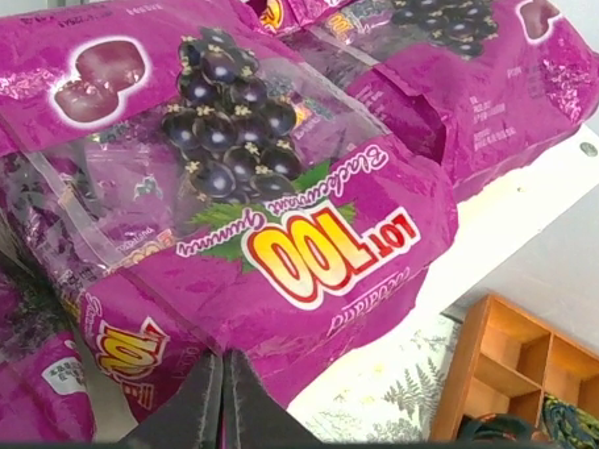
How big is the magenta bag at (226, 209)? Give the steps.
Real size ~ 14.8 cm
Edges: (76, 6), (336, 358)
Size in the image = sqrt((336 - 76)**2 + (358 - 6)**2) = 438 px
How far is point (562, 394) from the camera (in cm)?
68.4
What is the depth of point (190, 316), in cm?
14.6
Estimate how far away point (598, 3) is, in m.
0.417
